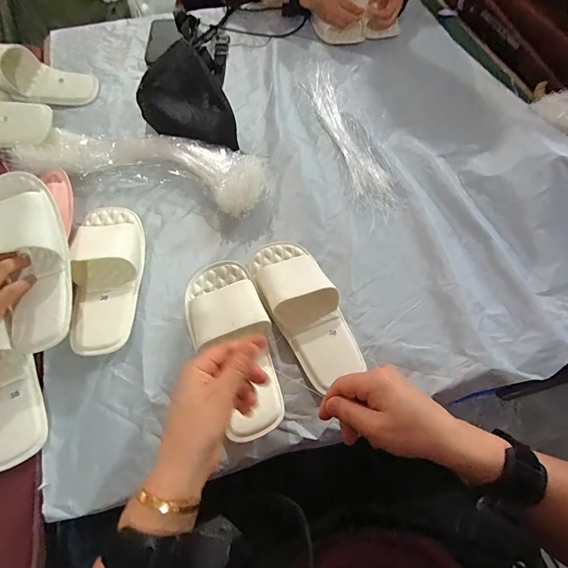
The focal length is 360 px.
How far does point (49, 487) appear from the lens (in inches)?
15.81

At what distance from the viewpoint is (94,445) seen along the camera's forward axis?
0.423 m

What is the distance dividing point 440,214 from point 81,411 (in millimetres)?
585

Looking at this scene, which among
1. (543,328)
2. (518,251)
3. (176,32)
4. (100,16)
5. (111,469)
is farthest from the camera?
(100,16)

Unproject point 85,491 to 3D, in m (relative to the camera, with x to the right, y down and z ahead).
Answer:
(-0.223, 0.234, 0.404)

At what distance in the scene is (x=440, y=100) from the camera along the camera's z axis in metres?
0.717

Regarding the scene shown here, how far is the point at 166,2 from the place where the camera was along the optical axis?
1.075m

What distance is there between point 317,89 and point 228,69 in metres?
0.199

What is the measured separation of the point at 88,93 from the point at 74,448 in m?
0.645

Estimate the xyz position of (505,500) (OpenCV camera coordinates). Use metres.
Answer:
(0.185, 0.181, 0.299)

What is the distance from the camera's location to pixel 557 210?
54.4 centimetres

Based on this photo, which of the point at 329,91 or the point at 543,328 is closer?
the point at 543,328

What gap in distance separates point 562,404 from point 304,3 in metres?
1.308

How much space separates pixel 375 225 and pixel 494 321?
8.62 inches

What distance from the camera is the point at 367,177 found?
0.605 metres

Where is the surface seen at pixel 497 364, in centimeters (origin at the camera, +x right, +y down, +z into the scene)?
(27.6, 10.4, 46.3)

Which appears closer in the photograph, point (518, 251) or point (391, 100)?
point (518, 251)

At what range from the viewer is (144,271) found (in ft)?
1.707

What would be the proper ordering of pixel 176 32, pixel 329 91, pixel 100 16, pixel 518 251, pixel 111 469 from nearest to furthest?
1. pixel 111 469
2. pixel 518 251
3. pixel 329 91
4. pixel 176 32
5. pixel 100 16

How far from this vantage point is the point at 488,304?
0.510 m

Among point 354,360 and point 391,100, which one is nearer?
point 354,360

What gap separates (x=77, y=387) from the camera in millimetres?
449

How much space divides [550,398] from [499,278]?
85.2 centimetres
